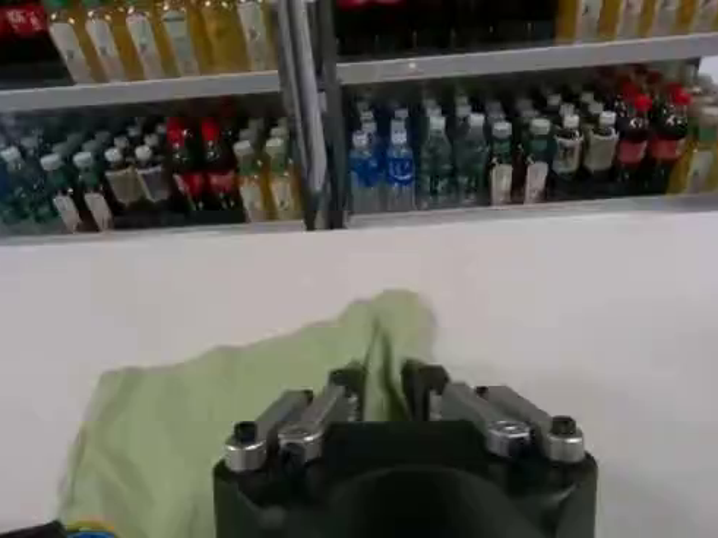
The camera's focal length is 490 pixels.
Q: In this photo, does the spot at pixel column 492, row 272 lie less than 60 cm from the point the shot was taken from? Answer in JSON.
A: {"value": true}
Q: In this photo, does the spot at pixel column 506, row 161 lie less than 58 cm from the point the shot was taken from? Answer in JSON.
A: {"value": false}
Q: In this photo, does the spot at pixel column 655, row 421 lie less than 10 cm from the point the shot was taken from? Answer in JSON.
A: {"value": false}
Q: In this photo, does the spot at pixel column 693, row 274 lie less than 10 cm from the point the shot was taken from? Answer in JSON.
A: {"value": false}
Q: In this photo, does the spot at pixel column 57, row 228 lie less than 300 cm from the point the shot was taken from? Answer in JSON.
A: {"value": true}
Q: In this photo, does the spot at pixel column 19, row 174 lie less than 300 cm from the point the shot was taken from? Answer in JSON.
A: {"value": true}
